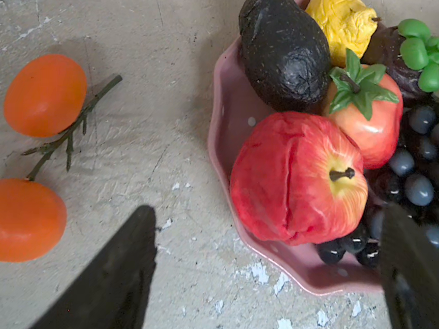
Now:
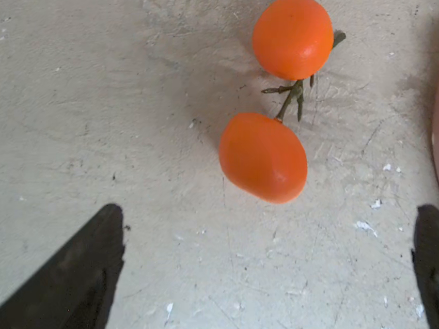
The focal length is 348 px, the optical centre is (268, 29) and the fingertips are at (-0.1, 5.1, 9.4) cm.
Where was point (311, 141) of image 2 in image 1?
[93, 185]
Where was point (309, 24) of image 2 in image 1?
[48, 82]
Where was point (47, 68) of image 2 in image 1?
out of view
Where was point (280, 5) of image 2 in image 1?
[26, 69]
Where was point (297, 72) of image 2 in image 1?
[48, 128]
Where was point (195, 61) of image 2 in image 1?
out of view
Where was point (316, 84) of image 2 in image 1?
[94, 130]
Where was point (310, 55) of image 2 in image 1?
[48, 111]
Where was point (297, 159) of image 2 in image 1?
[49, 211]
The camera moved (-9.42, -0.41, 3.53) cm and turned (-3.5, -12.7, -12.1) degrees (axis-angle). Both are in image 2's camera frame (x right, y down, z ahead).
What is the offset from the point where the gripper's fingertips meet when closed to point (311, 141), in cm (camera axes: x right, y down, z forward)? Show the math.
In image 1: (93, 185)
Lens distortion: small
Corrected for the turn = (93, 185) rotated by (3.5, 12.7, 12.1) degrees = (161, 120)
Disparity in x = 161 − 311 = -150 px
Pixels from centre = 161 − 268 = -107 px
Depth = (focal length × move right − pixels from centre × move ahead) / disparity = (348 × (-9.42) − (-107) × 3.53) / (-150) = (-3278.16 − (-377.71)) / (-150) = -2900.45 / (-150) = 19.3 cm
Right of the camera ≈ 2.4 cm
Down from the camera ≈ 5.8 cm
From the fingertips = (right, down, depth) − fingertips = (2.4, 5.8, 19.3) − (-0.1, 5.1, 9.4) = (2.5, 0.7, 9.9) cm
Is that point where the fingertips would close? no
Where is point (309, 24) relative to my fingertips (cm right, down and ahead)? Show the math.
In image 1: (48, 82)
Lens distortion: small
Corrected for the turn = (48, 82) rotated by (3.5, 12.7, 12.1) degrees = (141, 22)
Disparity in x = 141 − 309 = -168 px
Pixels from centre = 141 − 268 = -127 px
Depth = (focal length × move right − pixels from centre × move ahead) / disparity = (348 × (-9.42) − (-127) × 3.53) / (-168) = (-3278.16 − (-448.31)) / (-168) = -2829.85 / (-168) = 16.8 cm
Right of the camera = (x − centre x) × depth / focal length = (309 − 268) × 16.8 / 348 = 2.0 cm
Down from the camera = (y − centre y) × depth / focal length = (24 − 29) × 16.8 / 348 = -0.2 cm
From the fingertips = (right, down, depth) − fingertips = (2.0, -0.2, 16.8) − (-0.1, 5.1, 9.4) = (2.1, -5.3, 7.4) cm
Is that point where the fingertips would close? no
